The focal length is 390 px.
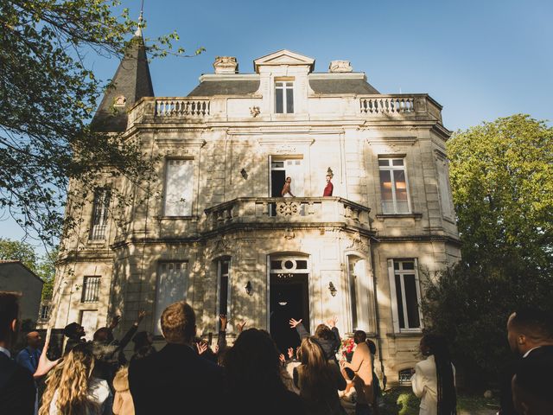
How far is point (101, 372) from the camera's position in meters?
5.17

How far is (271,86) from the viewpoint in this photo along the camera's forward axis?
16.8 meters

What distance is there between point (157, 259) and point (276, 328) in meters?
5.54

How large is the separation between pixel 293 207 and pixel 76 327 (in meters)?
8.50

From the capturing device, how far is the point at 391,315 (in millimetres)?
14219

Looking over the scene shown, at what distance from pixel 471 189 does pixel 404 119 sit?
1022cm

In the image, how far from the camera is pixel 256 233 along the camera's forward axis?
12898 millimetres

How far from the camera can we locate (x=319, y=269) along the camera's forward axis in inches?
496

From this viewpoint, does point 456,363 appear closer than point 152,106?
Yes

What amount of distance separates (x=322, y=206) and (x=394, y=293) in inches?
180

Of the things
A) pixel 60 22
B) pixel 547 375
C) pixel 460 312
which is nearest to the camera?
pixel 547 375

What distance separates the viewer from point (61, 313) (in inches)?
652

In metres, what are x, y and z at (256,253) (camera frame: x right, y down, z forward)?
(-0.67, 1.52, 12.77)

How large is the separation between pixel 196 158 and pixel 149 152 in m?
1.96

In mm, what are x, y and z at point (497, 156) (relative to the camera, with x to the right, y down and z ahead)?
(13721, -3195, 24156)

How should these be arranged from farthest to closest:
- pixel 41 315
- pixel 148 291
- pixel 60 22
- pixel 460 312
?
1. pixel 41 315
2. pixel 148 291
3. pixel 460 312
4. pixel 60 22

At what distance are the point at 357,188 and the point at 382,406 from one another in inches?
326

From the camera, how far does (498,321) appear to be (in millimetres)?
10789

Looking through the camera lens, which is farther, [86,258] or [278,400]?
[86,258]

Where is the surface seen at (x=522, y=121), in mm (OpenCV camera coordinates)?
(15150, -5298, 23953)

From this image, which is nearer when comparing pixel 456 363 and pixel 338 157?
pixel 456 363

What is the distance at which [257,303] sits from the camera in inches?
483

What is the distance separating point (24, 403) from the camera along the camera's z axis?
2.24 m
